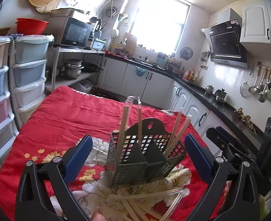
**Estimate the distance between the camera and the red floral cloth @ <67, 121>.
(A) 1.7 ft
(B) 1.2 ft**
(B) 1.2 ft

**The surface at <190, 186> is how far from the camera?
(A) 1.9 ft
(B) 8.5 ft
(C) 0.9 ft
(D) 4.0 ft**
(C) 0.9 ft

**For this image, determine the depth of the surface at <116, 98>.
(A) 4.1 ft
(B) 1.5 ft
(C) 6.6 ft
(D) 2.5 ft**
(C) 6.6 ft

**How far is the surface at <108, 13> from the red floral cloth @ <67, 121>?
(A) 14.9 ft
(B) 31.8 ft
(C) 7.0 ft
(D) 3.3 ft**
(C) 7.0 ft

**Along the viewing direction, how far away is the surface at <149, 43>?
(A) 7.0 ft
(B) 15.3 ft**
(A) 7.0 ft

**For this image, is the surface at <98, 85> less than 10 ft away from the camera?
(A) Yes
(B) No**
(A) Yes

